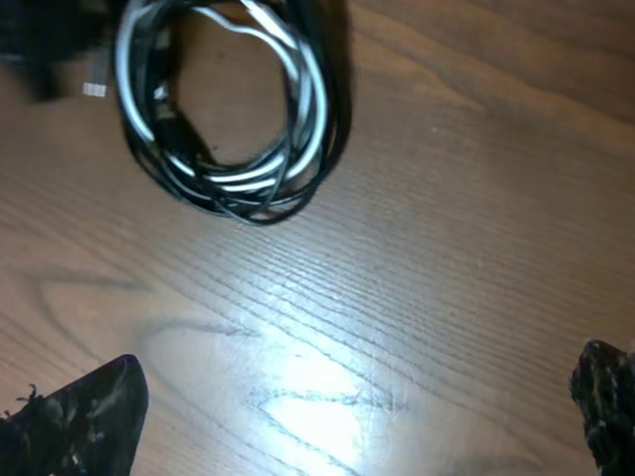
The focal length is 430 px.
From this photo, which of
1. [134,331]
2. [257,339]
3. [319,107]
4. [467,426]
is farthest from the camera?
[134,331]

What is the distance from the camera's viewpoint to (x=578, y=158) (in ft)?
0.722

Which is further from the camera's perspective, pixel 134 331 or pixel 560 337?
pixel 134 331

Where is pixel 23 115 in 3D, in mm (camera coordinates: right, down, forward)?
(-208, -87, 317)

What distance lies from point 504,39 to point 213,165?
0.186 m

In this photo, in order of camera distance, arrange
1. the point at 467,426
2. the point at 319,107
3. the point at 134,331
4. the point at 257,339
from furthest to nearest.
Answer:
the point at 134,331, the point at 257,339, the point at 467,426, the point at 319,107

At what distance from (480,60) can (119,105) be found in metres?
0.230

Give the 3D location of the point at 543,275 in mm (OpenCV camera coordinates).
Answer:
(127, 21, 233)

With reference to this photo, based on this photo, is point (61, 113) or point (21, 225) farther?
point (21, 225)

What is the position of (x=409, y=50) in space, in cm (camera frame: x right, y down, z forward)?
(5.2, -10.5, 23.7)

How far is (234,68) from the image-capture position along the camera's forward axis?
0.878ft

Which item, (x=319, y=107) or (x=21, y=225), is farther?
(x=21, y=225)

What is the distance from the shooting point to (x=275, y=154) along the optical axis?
0.260 metres

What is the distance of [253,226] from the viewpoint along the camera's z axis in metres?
0.279

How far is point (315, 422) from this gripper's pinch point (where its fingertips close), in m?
0.211

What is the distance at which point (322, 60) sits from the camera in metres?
0.234

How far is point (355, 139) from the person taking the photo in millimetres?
253

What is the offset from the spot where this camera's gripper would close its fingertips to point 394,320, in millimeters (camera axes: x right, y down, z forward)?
(41, 16, 166)

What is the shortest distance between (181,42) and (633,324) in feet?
1.031

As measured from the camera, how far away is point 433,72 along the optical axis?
23.5 cm

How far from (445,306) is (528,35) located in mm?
156

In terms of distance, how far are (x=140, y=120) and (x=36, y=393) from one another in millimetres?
239

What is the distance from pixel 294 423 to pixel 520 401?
14.6cm

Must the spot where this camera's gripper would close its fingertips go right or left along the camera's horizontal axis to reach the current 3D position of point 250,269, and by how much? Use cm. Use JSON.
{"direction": "left", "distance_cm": 4.9}

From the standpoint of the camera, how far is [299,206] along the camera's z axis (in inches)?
10.56

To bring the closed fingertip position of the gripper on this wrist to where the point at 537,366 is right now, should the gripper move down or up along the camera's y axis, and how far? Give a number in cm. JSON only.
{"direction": "down", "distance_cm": 4.1}

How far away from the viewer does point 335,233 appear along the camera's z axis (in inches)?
10.40
